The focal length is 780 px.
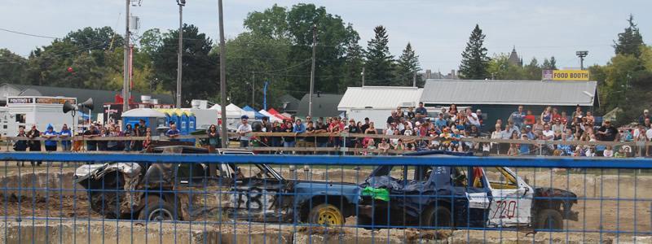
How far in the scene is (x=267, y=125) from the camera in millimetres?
27531

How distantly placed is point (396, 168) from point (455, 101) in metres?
40.2

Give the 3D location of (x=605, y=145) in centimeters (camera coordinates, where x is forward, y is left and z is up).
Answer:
(2064, -738, -63)

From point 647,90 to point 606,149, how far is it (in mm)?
54573

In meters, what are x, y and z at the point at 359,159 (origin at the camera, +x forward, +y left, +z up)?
(5.56, -0.24, -0.26)

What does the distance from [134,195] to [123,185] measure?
4.20 ft

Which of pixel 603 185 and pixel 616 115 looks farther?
pixel 616 115

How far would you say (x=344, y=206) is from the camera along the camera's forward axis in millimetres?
6340

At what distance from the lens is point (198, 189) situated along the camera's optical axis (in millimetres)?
6312

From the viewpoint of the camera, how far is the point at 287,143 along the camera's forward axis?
82.7 feet

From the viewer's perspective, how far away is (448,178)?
6191 millimetres

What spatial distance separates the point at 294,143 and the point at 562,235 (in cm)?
1936

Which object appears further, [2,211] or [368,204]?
[2,211]

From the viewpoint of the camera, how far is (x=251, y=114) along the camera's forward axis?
178ft

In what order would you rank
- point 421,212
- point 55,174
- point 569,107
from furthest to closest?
point 569,107 → point 55,174 → point 421,212

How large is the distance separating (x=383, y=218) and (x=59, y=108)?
41910 millimetres

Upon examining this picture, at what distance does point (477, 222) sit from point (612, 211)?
3.67ft

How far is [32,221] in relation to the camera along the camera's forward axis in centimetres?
649

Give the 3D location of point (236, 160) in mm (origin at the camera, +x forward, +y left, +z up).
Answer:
(5676, 647, -281)

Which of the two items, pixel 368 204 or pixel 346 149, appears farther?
pixel 346 149

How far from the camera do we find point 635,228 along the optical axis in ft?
18.3

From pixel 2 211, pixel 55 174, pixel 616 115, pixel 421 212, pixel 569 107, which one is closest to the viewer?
pixel 421 212

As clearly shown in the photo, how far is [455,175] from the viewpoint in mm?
7129
